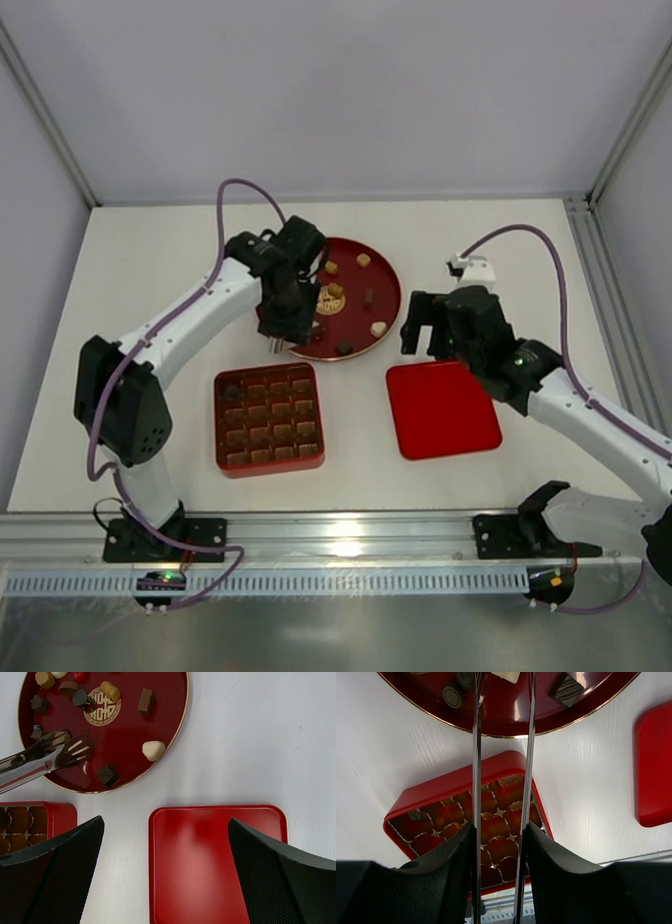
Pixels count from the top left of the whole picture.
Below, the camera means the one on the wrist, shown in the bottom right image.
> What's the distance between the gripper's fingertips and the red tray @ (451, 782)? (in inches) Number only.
4
